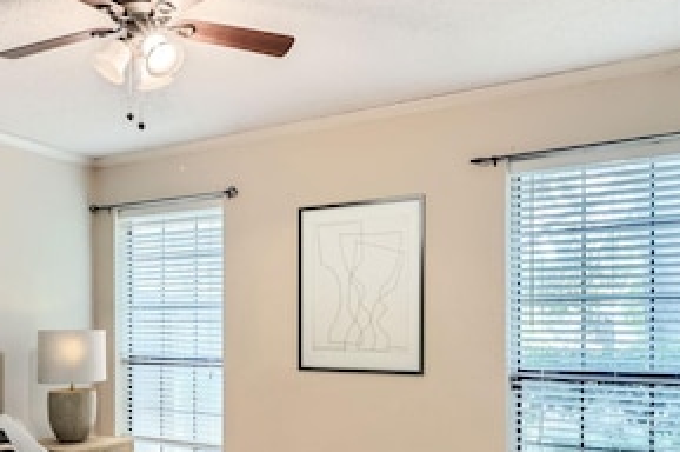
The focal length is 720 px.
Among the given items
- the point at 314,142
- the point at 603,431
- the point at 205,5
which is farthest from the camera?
the point at 314,142

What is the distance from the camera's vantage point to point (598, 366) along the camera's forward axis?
3.85 metres

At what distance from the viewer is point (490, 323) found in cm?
402

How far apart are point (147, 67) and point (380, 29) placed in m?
1.16

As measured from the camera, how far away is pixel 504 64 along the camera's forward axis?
381 cm

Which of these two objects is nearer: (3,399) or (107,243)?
(3,399)

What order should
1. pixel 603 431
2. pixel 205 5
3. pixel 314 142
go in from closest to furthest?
pixel 205 5
pixel 603 431
pixel 314 142

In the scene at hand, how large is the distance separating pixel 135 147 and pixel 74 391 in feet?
5.70

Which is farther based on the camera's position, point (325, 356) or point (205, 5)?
point (325, 356)

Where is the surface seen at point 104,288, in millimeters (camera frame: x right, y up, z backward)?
(-1701, -437, -5005)

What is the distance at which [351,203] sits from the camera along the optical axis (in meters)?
4.40

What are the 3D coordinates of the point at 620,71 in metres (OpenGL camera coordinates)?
(1.28, 0.70, -3.94)

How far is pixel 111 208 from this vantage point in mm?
5027

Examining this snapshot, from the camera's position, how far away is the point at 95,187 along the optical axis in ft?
16.8

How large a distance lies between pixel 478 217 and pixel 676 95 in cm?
100

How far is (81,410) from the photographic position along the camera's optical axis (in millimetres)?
4114

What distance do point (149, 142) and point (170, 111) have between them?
2.28 feet

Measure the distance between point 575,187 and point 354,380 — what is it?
5.04ft

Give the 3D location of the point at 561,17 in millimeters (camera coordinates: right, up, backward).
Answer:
(846, 809, -3301)

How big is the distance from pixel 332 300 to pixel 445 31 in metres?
1.68

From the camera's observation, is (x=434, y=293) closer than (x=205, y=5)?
No

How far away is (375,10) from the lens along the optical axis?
3047mm

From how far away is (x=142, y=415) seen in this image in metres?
4.87
